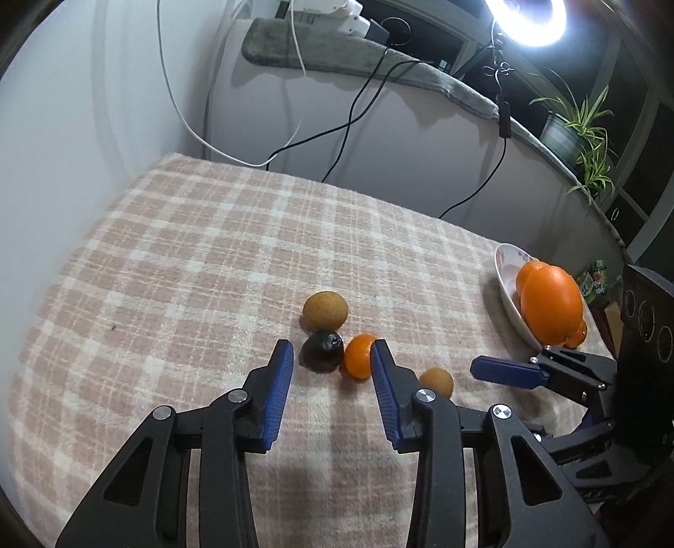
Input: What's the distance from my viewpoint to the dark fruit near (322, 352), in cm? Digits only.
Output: 13.9
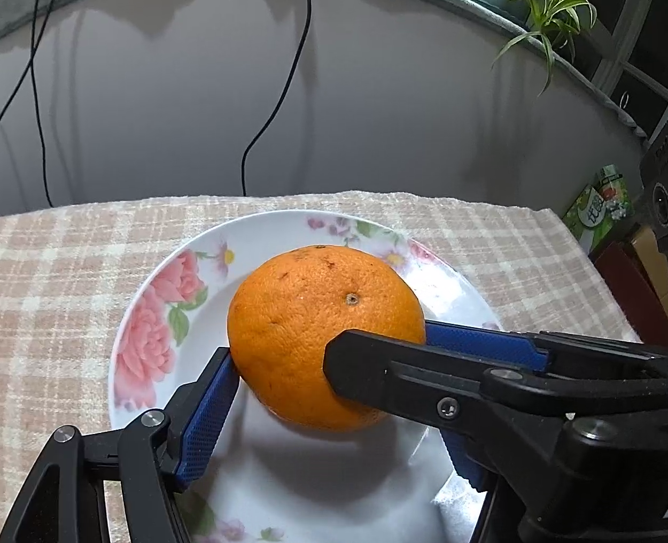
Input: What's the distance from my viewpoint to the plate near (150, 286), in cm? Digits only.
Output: 12.1
